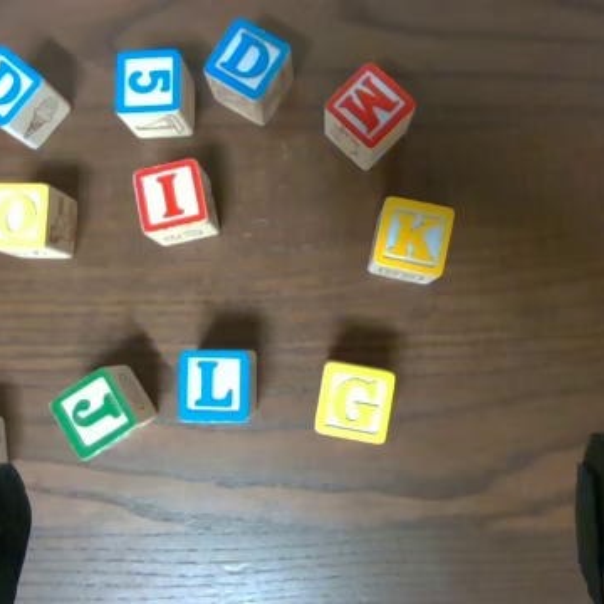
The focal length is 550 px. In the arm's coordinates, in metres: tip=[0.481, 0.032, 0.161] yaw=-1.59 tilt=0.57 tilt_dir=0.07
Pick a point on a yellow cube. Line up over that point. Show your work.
Yellow cube: pixel (356, 386)
Spot straight below the gripper: (308, 422)
Error right in the picture ≈ 0.022 m
Error up in the picture ≈ 0.017 m
Picture right, in the arm's axes = (cos(yaw), sin(yaw)) = (cos(-1.59), sin(-1.59)) = (-0.019, -1.000)
Picture up, in the arm's axes = (-sin(yaw), cos(yaw)) = (1.000, -0.019)
Move = error right × picture right + error up × picture up = 0.022 × (-0.019, -1.000) + 0.017 × (1.000, -0.019) = (0.017, -0.022) m
Goal = tip + move = (0.481, 0.032) + (0.017, -0.022) = (0.498, 0.010) m
Length of the move = √(0.017² + (-0.022)²) = 0.028 m
Already lined up (within 0.02 m)? 0.028 ≥ 0.02, so no
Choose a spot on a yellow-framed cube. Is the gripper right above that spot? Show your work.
Yellow-framed cube: pixel (29, 223)
Spot straight below the gripper: (308, 422)
Error right in the picture ≈ -0.125 m
Error up in the picture ≈ 0.089 m
Picture right, in the arm's axes = (cos(yaw), sin(yaw)) = (cos(-1.59), sin(-1.59)) = (-0.019, -1.000)
Picture up, in the arm's axes = (-sin(yaw), cos(yaw)) = (1.000, -0.019)
Move = error right × picture right + error up × picture up = -0.125 × (-0.019, -1.000) + 0.089 × (1.000, -0.019) = (0.091, 0.123) m
Goal = tip + move = (0.481, 0.032) + (0.091, 0.123) = (0.572, 0.155) m
Length of the move = √(0.091² + 0.123²) = 0.153 m
Lined up (within 0.02 m)? 0.153 ≥ 0.02, so no
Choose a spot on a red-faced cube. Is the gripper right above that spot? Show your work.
Red-faced cube: pixel (178, 217)
Spot straight below the gripper: (308, 422)
Error right in the picture ≈ -0.056 m
Error up in the picture ≈ 0.091 m
Picture right, in the arm's axes = (cos(yaw), sin(yaw)) = (cos(-1.59), sin(-1.59)) = (-0.019, -1.000)
Picture up, in the arm's axes = (-sin(yaw), cos(yaw)) = (1.000, -0.019)
Move = error right × picture right + error up × picture up = -0.056 × (-0.019, -1.000) + 0.091 × (1.000, -0.019) = (0.092, 0.054) m
Goal = tip + move = (0.481, 0.032) + (0.092, 0.054) = (0.573, 0.086) m
Length of the move = √(0.092² + 0.054²) = 0.107 m
Lined up (within 0.02 m)? 0.107 ≥ 0.02, so no
